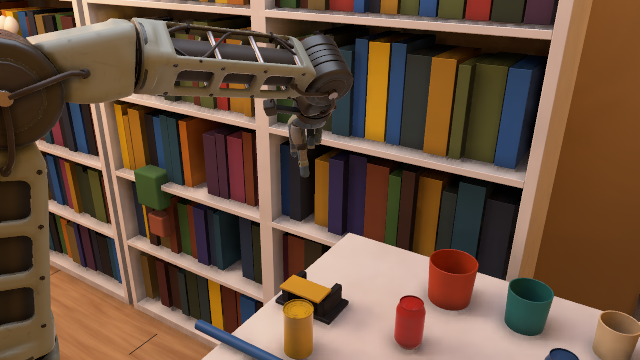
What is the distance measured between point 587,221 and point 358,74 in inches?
37.54

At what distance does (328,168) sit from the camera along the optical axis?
1.446 metres

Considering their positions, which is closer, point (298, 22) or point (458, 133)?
point (458, 133)

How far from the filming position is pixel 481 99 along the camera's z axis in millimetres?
1145

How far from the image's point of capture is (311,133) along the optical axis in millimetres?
925

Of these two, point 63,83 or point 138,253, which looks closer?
point 63,83

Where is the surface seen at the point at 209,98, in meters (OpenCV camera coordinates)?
(-0.348, -0.257, 1.579)

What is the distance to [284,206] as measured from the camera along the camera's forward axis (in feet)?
5.199

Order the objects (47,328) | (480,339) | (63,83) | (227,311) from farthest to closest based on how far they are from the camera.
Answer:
(227,311) → (480,339) → (47,328) → (63,83)

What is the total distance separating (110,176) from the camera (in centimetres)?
198.5

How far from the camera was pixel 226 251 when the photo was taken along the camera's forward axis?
1843 millimetres

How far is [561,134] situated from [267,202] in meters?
0.848

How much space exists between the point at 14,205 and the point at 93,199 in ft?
5.705

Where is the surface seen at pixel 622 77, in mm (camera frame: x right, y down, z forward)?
(881, -299, 1462)

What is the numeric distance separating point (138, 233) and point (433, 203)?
4.364 ft

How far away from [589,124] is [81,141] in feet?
6.187

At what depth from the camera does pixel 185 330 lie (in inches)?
80.54

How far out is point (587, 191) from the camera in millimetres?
1619

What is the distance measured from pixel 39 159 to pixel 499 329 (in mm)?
829

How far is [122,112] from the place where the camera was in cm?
183.9

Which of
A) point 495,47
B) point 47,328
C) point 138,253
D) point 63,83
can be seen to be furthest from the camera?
point 138,253

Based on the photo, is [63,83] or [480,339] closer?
[63,83]

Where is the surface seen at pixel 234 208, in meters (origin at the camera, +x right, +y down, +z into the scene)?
(-0.281, 0.094, 1.650)
